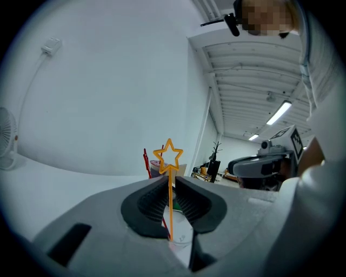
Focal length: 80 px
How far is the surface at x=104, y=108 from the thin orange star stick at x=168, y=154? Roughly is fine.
My estimate is 71 cm.
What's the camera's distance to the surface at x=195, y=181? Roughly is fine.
I'd estimate 8 cm.
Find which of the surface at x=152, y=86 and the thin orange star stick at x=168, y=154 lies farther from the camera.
The thin orange star stick at x=168, y=154 sits farther back.
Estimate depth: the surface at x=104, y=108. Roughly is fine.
It's roughly 34 cm from the lens.
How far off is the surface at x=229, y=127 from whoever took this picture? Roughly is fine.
It's roughly 389 cm from the lens.
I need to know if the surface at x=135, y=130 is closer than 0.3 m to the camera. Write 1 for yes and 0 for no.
0
